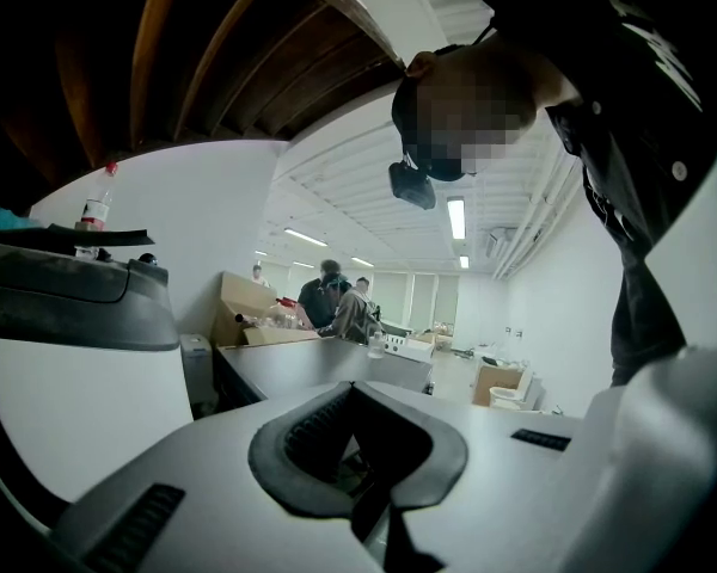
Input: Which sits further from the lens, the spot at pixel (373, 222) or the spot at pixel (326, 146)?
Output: The spot at pixel (373, 222)
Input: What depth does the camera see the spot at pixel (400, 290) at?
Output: 5.03 m
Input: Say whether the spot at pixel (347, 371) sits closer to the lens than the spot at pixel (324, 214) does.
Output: Yes
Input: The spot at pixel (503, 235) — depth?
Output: 2.62 m
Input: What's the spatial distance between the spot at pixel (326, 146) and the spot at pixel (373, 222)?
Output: 2.30 m
